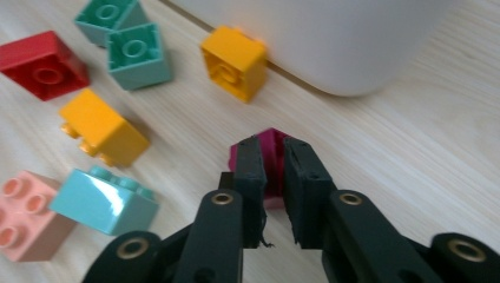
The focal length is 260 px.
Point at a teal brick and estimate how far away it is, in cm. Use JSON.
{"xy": [103, 199], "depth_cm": 10.6}
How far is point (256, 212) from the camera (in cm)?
7.8
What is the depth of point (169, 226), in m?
0.13
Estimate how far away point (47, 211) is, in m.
0.12
